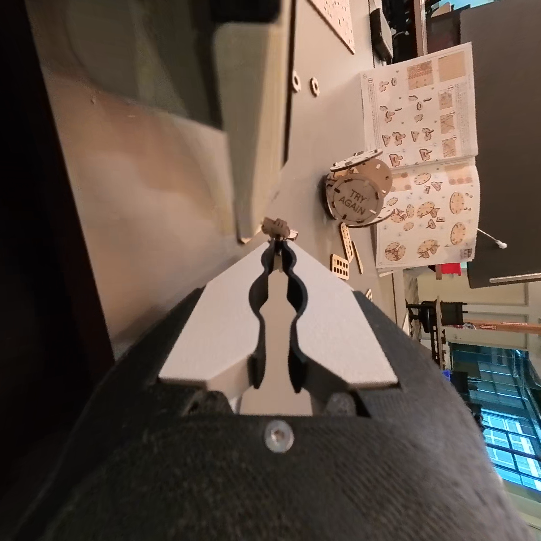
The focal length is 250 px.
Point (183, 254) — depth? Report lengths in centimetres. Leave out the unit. 12.8
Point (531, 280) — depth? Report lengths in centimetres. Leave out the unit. 44.5
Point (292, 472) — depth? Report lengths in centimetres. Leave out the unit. 4.6
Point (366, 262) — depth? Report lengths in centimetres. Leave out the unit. 40.5
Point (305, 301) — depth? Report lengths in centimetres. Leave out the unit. 9.1
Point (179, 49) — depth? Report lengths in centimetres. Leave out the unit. 6.4
